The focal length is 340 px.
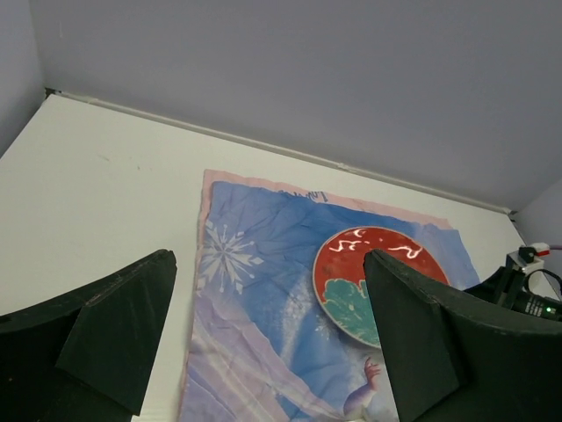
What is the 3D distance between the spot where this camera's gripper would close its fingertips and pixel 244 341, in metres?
0.330

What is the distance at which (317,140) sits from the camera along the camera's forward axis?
75.7cm

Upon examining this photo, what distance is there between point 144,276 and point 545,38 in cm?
78.0

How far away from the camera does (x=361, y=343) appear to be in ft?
1.629

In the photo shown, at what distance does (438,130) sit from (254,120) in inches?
15.79

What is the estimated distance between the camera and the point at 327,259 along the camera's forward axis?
1.861 ft

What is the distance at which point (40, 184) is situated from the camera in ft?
1.606

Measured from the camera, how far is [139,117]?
0.661m

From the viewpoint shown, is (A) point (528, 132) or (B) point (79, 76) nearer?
(B) point (79, 76)

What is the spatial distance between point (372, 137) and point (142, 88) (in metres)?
0.482

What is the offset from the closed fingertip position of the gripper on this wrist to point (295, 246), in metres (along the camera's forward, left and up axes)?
(0.426, -0.026, -0.035)

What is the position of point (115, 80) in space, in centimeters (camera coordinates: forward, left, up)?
(63.6, 31.4, 25.3)

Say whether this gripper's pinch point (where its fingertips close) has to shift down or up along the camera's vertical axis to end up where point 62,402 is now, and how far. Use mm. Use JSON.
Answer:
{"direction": "down", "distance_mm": 25}

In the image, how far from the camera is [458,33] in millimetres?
593

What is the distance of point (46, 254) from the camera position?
0.428m

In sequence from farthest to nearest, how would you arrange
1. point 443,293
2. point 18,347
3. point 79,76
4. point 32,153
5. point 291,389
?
point 79,76 > point 32,153 > point 291,389 > point 443,293 > point 18,347

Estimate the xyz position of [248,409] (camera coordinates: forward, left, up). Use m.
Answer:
(0.394, 0.040, -0.223)

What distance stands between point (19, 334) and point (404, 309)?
9.5cm

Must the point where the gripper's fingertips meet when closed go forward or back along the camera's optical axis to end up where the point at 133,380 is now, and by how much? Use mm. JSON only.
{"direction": "back", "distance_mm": 41}

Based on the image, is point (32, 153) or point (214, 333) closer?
point (214, 333)

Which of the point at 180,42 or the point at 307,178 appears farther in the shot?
the point at 307,178

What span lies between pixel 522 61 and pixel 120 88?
2.480 feet

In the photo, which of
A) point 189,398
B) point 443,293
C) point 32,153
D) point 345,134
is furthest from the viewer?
point 345,134

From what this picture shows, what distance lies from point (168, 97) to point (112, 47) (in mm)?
121

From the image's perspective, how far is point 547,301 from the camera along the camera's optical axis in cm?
44.7

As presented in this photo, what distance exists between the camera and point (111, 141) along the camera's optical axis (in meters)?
0.591

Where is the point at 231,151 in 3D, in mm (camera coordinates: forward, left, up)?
(688, 104, 129)
